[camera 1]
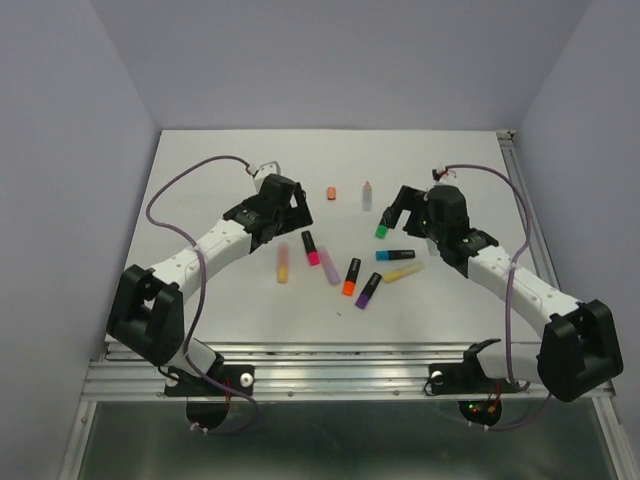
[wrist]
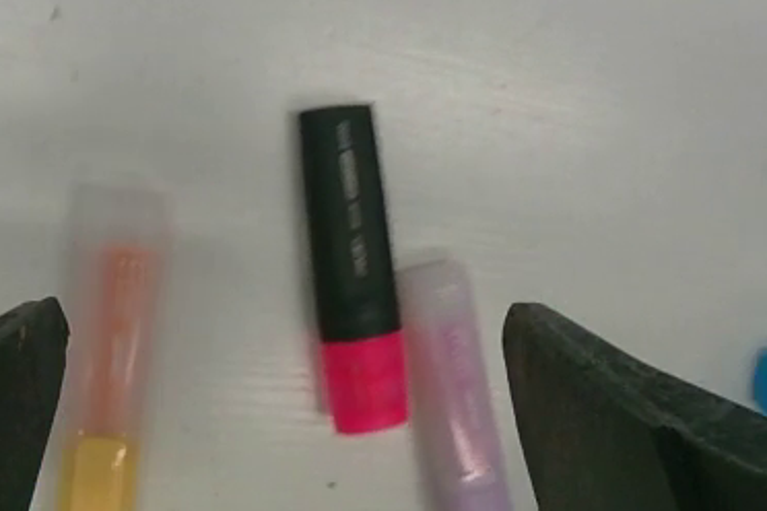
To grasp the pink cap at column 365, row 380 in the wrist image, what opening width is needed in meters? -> 0.028m
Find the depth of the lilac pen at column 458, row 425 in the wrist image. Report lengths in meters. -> 0.271m
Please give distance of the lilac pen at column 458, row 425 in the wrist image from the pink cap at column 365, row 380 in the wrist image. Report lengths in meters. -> 0.039m
